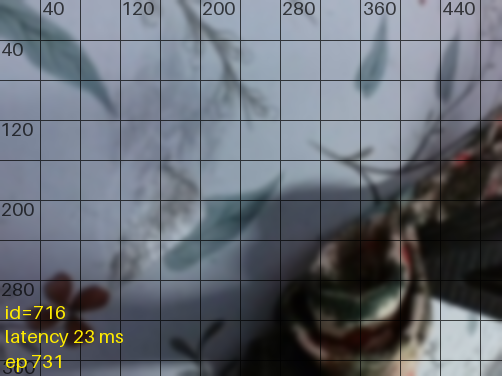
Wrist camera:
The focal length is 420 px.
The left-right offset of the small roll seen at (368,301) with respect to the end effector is 1.9 centimetres right.
